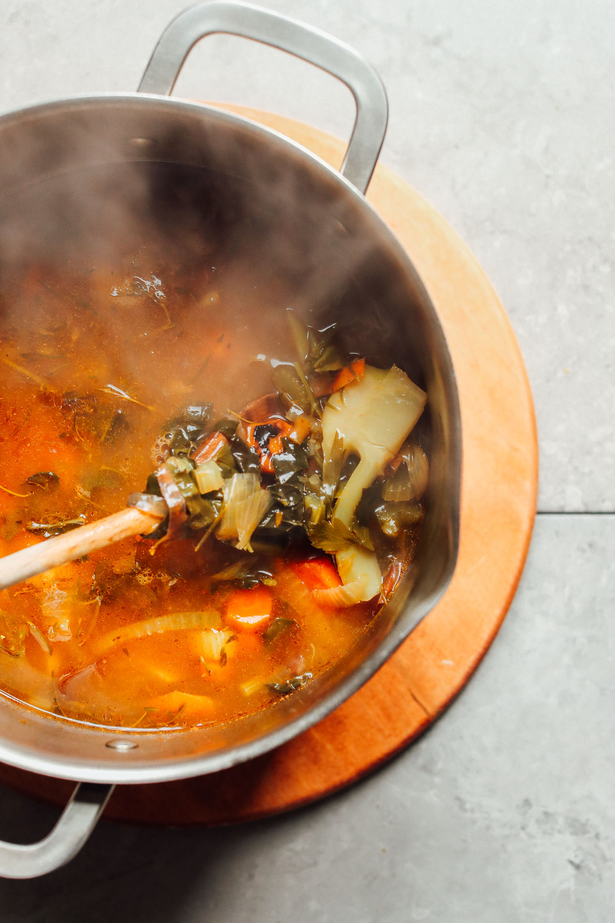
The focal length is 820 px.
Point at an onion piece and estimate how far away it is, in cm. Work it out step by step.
Position in the image: (161, 627)
Edge pixels: (101, 640), (219, 614)
Size in pixels = √((219 − 101)² + (640 − 614)²) = 121 px
True size ≈ 5.0 cm
Distance from the camera = focal length × true size / size in pixels = 820 × 5.0 / 121 = 33.9 cm
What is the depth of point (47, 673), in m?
0.336
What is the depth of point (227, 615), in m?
0.336
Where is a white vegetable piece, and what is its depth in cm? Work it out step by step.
Position in the image: (374, 445)
Edge pixels: (349, 582), (380, 369)
Size in pixels = √((380 − 349)² + (582 − 369)²) = 215 px
True size ≈ 8.6 cm
Distance from the camera = focal length × true size / size in pixels = 820 × 8.6 / 215 = 32.8 cm
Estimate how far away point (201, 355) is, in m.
0.352
